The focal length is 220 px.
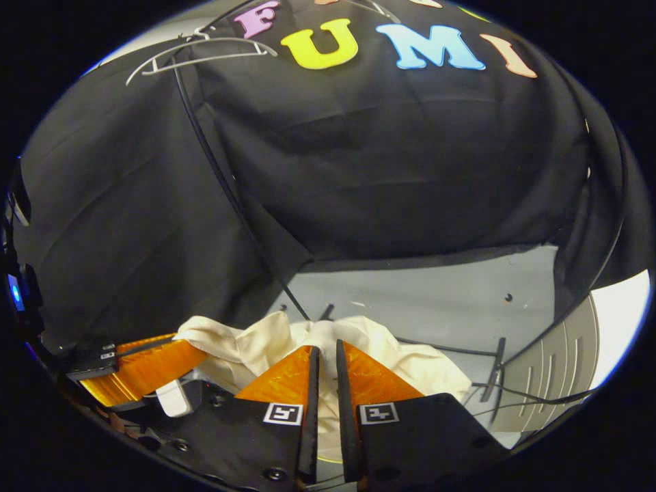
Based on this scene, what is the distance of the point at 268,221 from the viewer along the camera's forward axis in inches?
45.07

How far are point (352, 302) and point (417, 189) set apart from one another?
24.58 inches

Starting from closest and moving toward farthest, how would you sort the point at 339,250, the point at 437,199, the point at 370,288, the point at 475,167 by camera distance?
the point at 475,167
the point at 437,199
the point at 370,288
the point at 339,250

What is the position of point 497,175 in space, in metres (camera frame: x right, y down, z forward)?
(0.684, -0.332, 0.644)

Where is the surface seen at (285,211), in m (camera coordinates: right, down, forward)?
(-0.218, -0.201, 1.090)

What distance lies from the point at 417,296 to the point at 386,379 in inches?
33.77

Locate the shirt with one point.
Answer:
[243, 341]

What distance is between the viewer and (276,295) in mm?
1160

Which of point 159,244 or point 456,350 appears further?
point 159,244

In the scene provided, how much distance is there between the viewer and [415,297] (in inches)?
33.61

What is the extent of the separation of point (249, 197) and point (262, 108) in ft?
1.743

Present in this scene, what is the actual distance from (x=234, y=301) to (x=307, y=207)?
2.208ft

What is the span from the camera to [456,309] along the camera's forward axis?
0.719 m

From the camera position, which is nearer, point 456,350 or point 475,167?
point 456,350

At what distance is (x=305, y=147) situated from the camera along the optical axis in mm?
823

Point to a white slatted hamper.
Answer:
[565,359]

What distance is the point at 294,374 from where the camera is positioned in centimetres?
9.9

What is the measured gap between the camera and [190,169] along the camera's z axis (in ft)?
2.724

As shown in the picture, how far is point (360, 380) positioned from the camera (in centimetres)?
9.1
